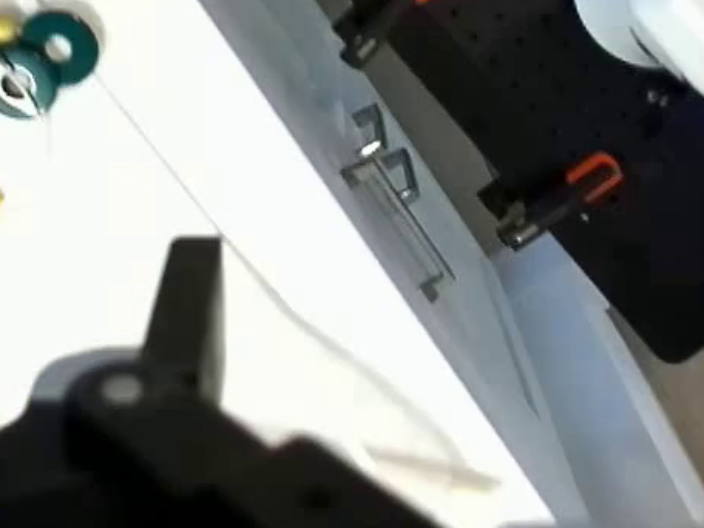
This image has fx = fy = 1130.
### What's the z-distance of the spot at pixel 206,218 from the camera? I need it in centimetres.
83.1 centimetres.

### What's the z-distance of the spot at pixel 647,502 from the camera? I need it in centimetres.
124.5 centimetres.

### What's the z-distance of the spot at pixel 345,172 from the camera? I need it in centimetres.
92.1 centimetres.

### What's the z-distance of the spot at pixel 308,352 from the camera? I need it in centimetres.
87.9 centimetres.

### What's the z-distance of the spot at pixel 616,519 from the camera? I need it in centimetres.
123.2 centimetres.

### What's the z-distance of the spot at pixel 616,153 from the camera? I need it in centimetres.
91.0 centimetres.

